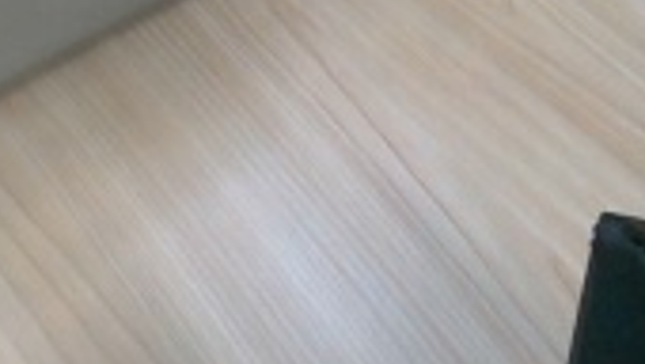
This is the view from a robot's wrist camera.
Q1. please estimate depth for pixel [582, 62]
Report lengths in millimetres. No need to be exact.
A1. 264

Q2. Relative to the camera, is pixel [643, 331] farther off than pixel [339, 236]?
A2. No.

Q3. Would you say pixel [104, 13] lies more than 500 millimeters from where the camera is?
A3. No.

